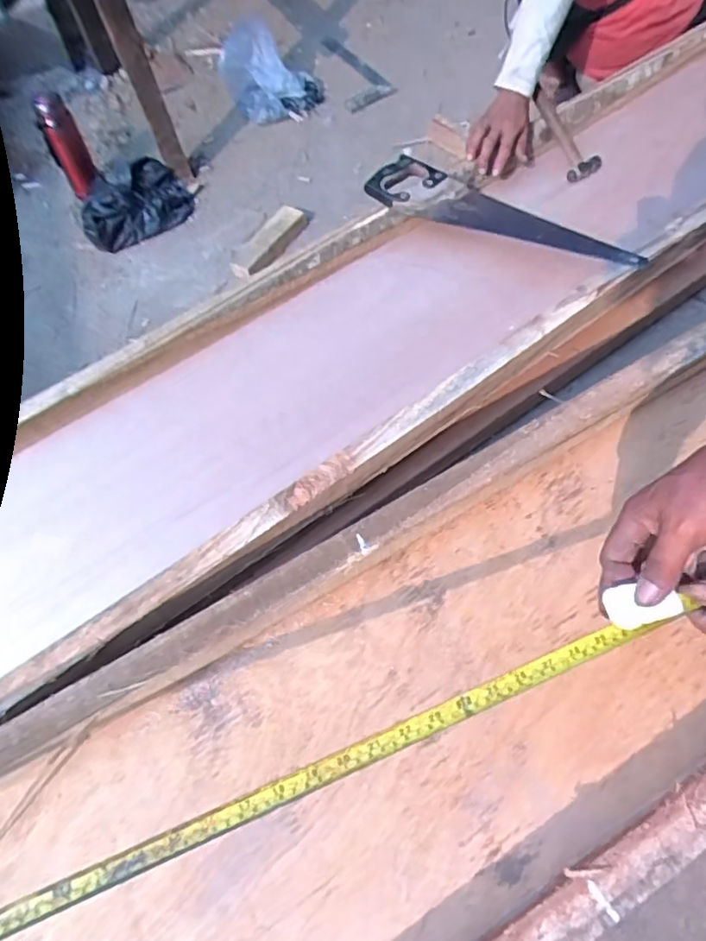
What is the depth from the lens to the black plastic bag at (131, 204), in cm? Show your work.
Edges: (84, 234), (185, 186)
Physical size across the line of sight ≈ 27.5 cm
Size in the image = √((185 - 84)² + (234 - 186)²) = 112 px
Focal length ≈ 580 px
Depth = focal length × physical size / size in the image = 580 × 27.5 / 112 = 142.4 cm
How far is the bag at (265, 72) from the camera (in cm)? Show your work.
Edges: (226, 35), (305, 116)
Physical size across the line of sight ≈ 30.7 cm
Size in the image = √((305 - 226)² + (116 - 35)²) = 113 px
Depth = focal length × physical size / size in the image = 580 × 30.7 / 113 = 157.6 cm
